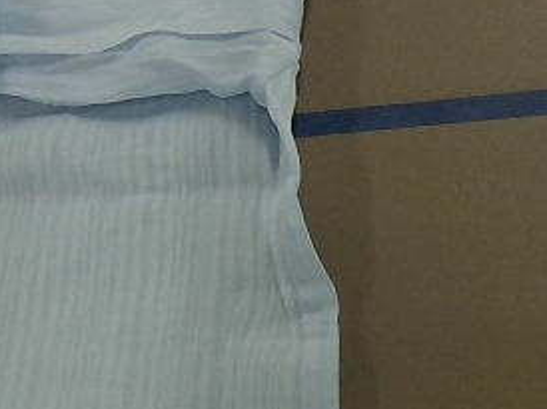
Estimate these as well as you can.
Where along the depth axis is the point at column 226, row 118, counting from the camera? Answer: It's about 33.2 cm away.
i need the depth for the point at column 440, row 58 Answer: Close to 32.8 cm.
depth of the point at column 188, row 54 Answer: The point at column 188, row 54 sits about 34.1 cm away.
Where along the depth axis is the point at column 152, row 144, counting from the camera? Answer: I'd say 33.8 cm.
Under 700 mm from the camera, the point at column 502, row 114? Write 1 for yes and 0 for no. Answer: 1
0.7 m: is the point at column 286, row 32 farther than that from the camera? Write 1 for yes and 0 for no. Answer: 0
